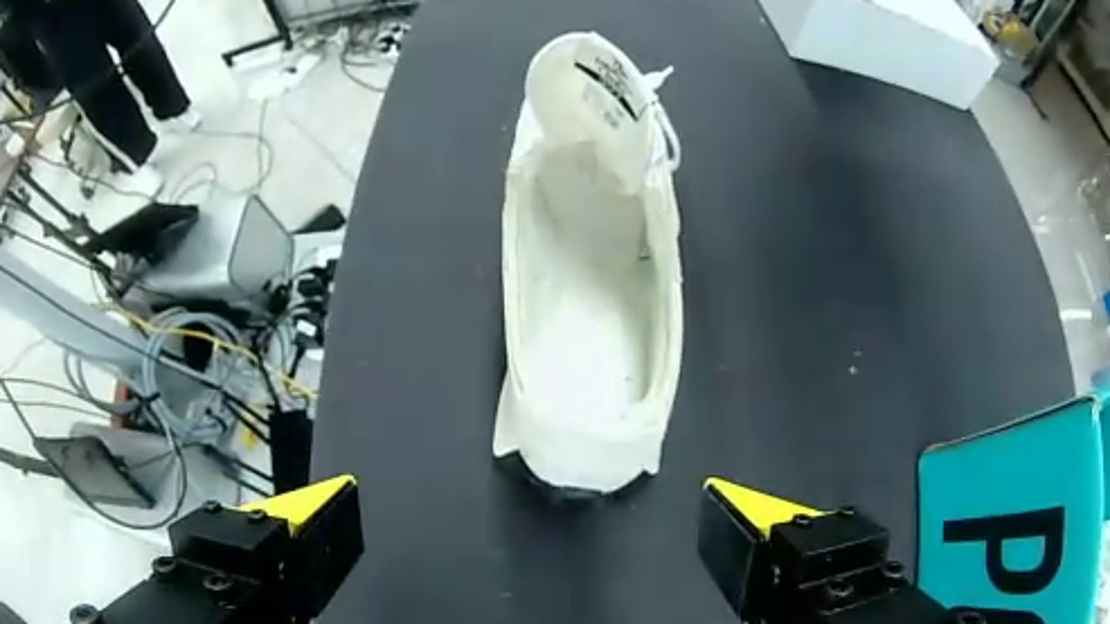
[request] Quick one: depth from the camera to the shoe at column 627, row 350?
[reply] About 25.4 centimetres
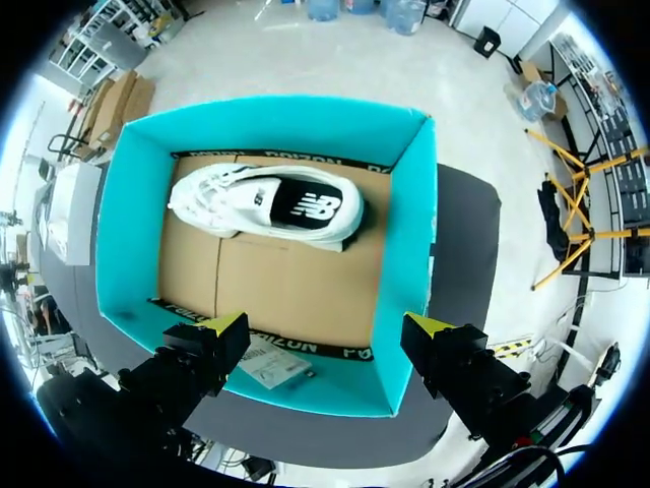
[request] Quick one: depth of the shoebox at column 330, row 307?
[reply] About 30.2 centimetres
